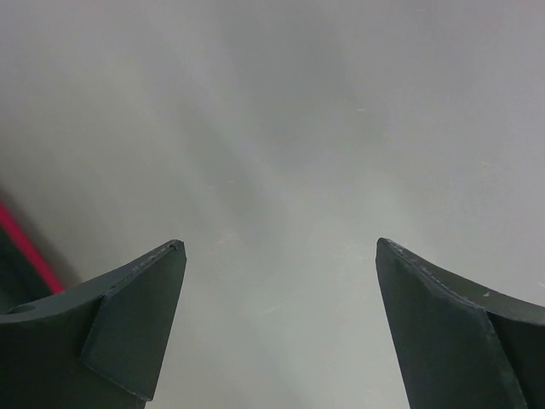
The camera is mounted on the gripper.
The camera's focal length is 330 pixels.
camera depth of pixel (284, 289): 274 millimeters
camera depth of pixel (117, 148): 261 millimeters
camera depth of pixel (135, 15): 239 millimeters
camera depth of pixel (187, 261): 276 millimeters
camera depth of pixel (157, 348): 118 millimeters
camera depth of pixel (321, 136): 246 millimeters
